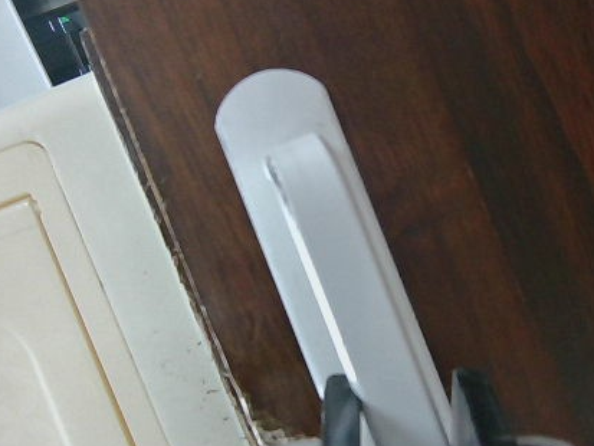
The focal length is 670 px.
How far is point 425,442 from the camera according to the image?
14.0cm

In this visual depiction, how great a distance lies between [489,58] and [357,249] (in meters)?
0.141

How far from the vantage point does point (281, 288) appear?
0.164 meters

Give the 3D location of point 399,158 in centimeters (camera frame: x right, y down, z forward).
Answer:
(2.8, -1.8, 18.3)

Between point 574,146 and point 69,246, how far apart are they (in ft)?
0.637

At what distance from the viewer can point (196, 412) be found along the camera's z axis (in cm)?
25.4

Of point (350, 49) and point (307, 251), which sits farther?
point (350, 49)

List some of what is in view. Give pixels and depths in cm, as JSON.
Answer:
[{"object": "white handle", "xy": [322, 251], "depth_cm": 14.6}]

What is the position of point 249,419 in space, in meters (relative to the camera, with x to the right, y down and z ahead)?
(-0.013, 0.053, 0.184)

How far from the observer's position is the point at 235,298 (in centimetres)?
18.3

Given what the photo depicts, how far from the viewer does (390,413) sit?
5.58 inches

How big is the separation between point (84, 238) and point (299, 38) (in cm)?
12.3

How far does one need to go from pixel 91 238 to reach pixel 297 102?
12.8cm

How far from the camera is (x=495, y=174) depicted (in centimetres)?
25.0

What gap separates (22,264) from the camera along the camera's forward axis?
0.259 meters

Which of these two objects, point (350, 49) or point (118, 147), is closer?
point (350, 49)

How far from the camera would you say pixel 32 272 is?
259mm

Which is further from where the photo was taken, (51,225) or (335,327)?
(51,225)
